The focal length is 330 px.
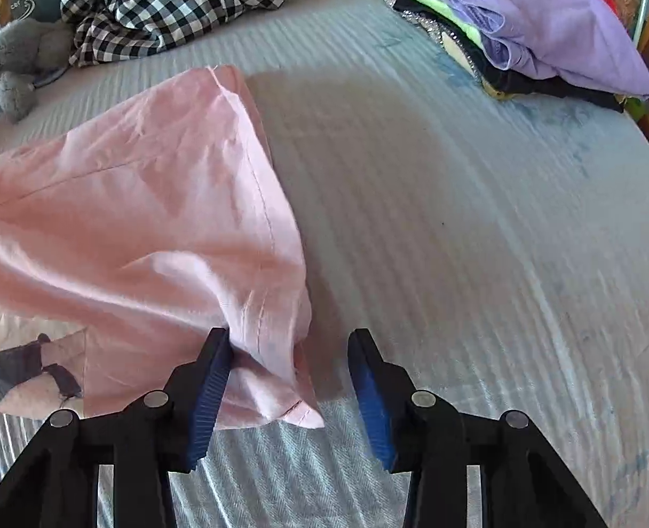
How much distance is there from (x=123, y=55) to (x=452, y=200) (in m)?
0.281

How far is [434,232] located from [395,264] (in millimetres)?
28

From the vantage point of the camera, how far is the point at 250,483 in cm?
10.8

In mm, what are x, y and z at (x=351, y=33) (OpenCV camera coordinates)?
(28, -190, 225)

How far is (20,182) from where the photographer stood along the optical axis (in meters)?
0.132

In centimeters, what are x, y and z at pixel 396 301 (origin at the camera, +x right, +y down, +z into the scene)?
(3.1, 1.6, 14.1)

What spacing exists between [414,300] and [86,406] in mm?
147

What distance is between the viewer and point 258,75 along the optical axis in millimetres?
196

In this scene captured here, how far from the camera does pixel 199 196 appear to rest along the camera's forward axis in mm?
145

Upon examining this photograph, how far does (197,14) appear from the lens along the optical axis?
0.664ft

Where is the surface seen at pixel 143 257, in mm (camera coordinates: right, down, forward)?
(-79, -2, 129)

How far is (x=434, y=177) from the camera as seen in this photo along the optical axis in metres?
0.168

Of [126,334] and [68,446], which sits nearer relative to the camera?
[68,446]

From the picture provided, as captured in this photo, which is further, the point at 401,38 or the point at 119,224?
the point at 401,38

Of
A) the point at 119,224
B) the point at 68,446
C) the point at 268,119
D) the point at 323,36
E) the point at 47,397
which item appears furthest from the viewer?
the point at 323,36

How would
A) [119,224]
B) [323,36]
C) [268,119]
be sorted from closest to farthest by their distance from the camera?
[119,224], [268,119], [323,36]

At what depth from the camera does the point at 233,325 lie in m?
0.112

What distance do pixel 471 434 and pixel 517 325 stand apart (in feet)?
0.292

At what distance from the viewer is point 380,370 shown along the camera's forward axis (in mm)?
95

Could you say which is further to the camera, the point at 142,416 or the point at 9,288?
the point at 9,288

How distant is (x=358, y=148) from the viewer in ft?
0.566

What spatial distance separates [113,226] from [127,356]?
2.55 inches

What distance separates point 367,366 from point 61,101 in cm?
30.6
